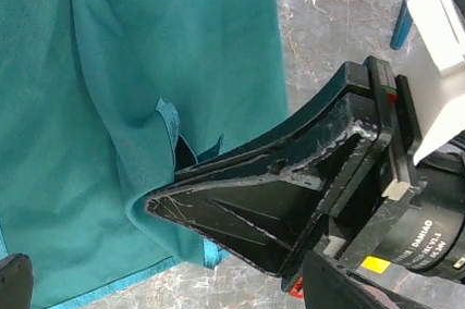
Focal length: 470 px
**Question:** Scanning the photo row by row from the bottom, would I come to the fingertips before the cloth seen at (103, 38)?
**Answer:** Yes.

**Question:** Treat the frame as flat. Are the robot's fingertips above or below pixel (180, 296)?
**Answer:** Above.

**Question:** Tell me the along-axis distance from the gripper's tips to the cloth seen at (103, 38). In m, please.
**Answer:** Approximately 0.180m.

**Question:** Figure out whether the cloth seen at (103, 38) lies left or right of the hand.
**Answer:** Left.

